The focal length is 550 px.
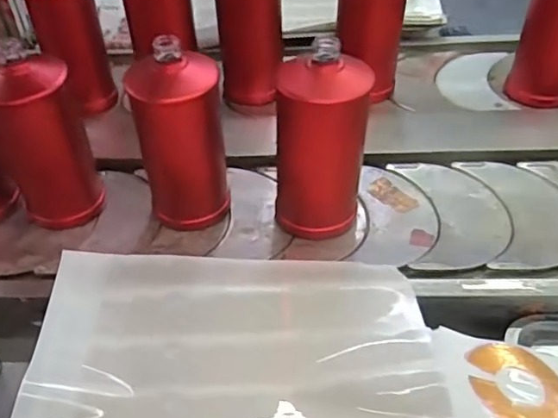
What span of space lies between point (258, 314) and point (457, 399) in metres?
0.17

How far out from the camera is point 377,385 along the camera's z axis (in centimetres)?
40.9

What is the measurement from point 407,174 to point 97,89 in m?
0.44

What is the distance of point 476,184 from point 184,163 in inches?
13.21

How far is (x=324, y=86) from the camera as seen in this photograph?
507 millimetres

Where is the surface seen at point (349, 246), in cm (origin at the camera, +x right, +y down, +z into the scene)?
(7.3, 4.1, 57.7)

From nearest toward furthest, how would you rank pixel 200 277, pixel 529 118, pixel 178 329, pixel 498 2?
pixel 178 329, pixel 200 277, pixel 529 118, pixel 498 2

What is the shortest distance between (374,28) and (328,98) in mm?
270

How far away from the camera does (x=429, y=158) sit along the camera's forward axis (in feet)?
2.22

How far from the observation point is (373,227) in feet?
1.98

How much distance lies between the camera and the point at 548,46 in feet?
2.46

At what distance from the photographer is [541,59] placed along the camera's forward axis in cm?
76.1

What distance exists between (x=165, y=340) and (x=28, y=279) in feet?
0.65

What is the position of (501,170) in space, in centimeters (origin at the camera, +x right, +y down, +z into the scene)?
(25.7, -4.1, 66.4)

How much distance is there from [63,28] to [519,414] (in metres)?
0.69

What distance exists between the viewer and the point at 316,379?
420mm

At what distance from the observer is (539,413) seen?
428mm

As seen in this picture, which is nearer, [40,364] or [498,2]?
[40,364]

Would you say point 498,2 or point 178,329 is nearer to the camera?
point 178,329

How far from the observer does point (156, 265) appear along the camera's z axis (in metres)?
0.51

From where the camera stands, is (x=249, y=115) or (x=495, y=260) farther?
(x=249, y=115)

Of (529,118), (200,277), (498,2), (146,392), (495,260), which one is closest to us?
(146,392)

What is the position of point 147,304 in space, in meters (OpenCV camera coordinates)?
(-0.117, 0.085, 0.466)
